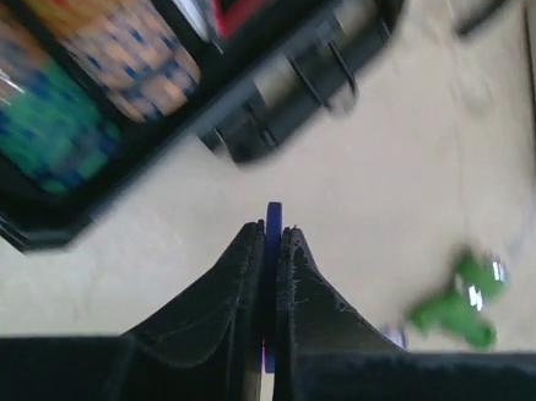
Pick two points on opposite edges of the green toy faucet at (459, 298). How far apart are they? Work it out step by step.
Physical span ≈ 6.3 cm
Opposite edges: (451, 331), (472, 254)
Span in pixels = √((472 - 451)² + (331 - 254)²) = 80 px
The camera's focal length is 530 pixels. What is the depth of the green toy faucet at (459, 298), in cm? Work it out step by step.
Distance from the camera = focal length × physical span / span in pixels = 530 × 6.3 / 80 = 41.7 cm
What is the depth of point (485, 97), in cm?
40.1
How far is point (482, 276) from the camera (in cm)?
40.8
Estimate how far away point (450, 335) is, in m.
0.454
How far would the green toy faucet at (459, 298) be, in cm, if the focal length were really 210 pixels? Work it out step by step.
Distance from the camera = focal length × physical span / span in pixels = 210 × 6.3 / 80 = 16.5 cm
